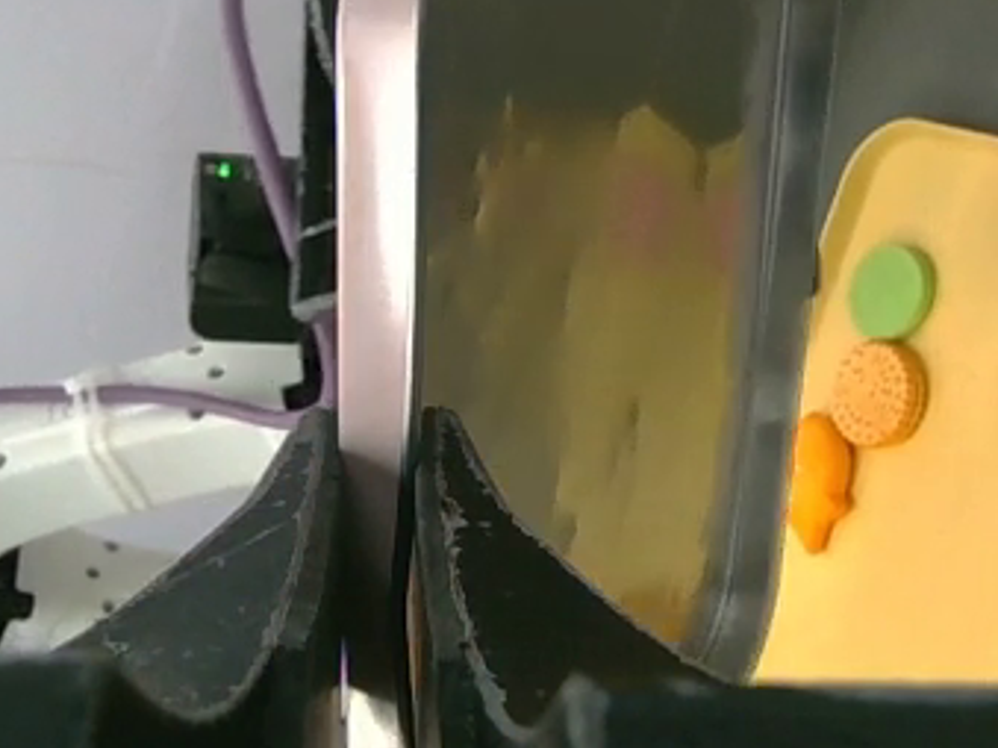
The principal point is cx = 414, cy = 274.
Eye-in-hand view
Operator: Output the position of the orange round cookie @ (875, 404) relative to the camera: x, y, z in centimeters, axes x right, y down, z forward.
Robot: (20.3, 5.7, 50.8)
